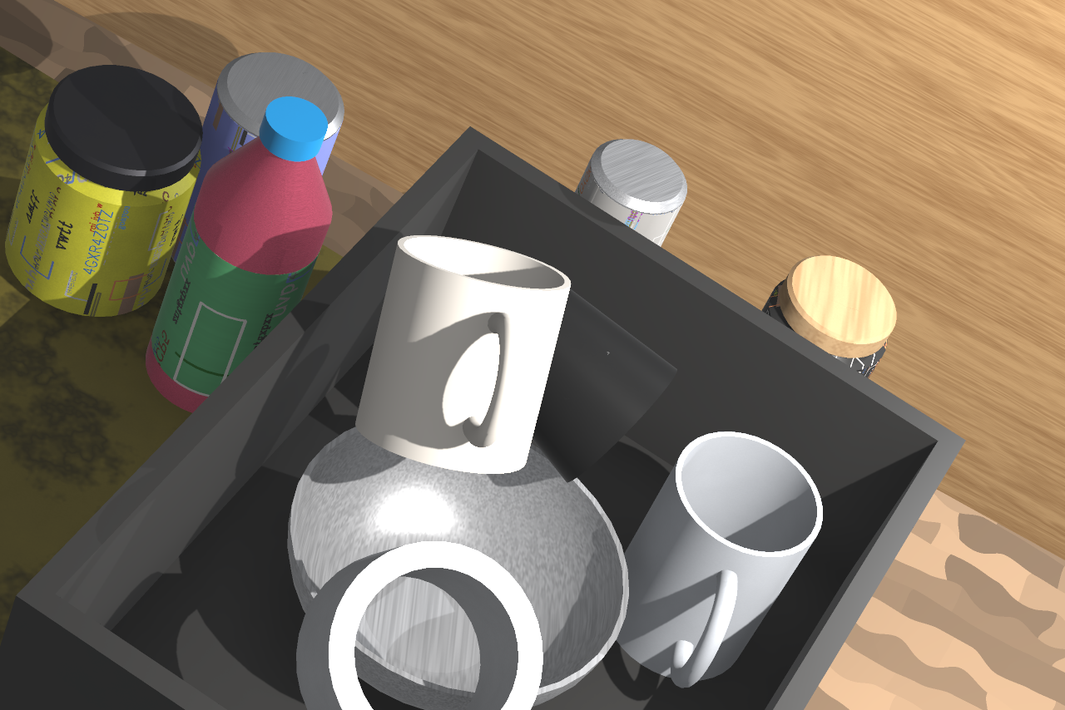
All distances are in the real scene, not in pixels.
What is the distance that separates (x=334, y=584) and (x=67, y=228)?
260mm

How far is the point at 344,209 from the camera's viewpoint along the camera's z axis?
151.5 cm

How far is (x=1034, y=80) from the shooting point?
173.1 centimetres

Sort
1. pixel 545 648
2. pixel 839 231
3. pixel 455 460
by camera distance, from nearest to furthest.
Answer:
pixel 455 460 < pixel 545 648 < pixel 839 231

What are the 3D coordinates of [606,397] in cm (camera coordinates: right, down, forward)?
(3.5, 2.0, 130.1)

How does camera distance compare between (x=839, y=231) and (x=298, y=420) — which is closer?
(x=298, y=420)

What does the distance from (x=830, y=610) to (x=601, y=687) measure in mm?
120

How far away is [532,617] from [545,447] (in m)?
0.135

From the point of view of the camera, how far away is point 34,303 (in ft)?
4.578

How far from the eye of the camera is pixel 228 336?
133.9cm

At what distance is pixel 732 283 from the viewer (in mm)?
1927

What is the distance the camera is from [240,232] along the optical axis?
1291 mm

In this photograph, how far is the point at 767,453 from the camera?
1.346 m

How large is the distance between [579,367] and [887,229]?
59.3 cm

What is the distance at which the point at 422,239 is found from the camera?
1.279 m

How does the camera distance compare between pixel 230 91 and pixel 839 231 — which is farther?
pixel 839 231

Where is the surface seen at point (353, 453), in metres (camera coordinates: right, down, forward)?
(-0.088, 0.048, 1.337)
